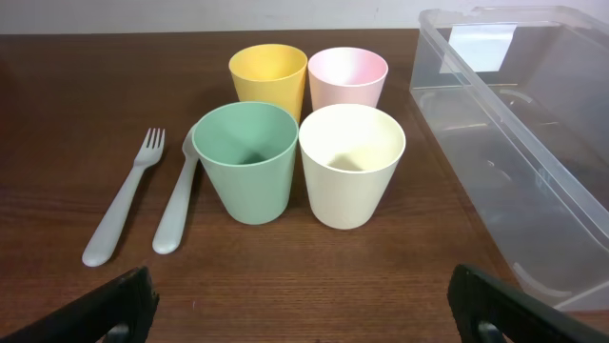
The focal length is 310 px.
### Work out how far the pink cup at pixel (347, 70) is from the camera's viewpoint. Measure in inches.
13.0 inches

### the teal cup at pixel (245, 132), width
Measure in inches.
2.6 inches

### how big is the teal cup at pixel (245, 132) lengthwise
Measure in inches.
3.9 inches

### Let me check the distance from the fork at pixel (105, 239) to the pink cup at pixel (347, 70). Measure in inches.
11.0 inches

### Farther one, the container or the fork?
the container

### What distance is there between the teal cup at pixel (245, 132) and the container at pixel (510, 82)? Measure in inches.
14.8 inches

